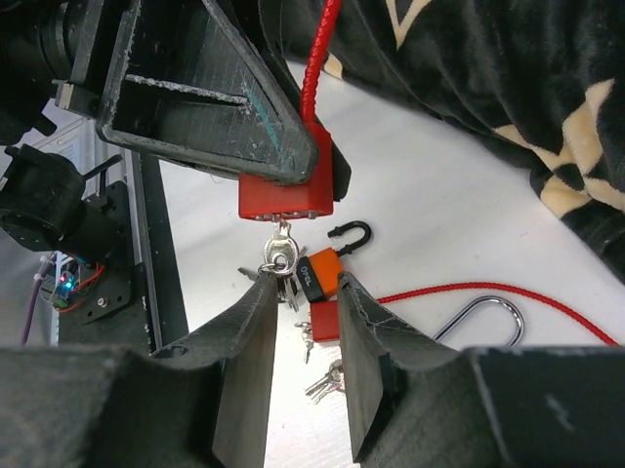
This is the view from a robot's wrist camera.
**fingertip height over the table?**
The tips are 19.6 centimetres up.

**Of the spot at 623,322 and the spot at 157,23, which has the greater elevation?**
It's the spot at 157,23.

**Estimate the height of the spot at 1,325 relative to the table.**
It's 0.0 centimetres up.

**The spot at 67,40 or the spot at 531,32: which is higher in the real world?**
The spot at 67,40 is higher.

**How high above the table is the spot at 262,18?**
It's 24.1 centimetres up.

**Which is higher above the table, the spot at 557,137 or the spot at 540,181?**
It's the spot at 557,137.

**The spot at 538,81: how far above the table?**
Its height is 10.3 centimetres.

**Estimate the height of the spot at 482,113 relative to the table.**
Its height is 6.7 centimetres.

